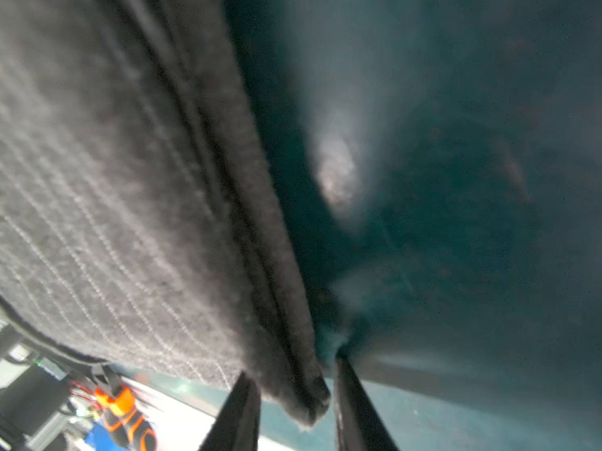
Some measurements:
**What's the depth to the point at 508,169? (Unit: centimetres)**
Roughly 4.7 cm.

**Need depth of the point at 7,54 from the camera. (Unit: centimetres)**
Roughly 4.1 cm.

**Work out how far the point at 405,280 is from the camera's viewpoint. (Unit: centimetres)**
Roughly 6.7 cm.

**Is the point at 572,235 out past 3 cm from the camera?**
Yes.

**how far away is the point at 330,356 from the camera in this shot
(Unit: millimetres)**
Roughly 98 mm.

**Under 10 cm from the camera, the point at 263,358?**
Yes.

